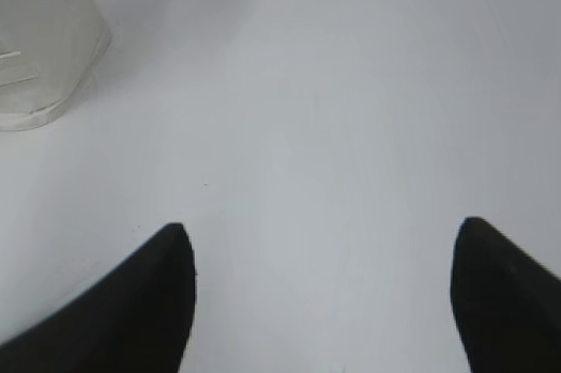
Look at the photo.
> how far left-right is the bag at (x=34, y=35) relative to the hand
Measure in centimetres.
left: 17
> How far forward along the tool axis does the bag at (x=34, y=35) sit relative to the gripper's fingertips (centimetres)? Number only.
23
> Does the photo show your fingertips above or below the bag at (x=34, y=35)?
below
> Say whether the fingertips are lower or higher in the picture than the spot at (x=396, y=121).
lower
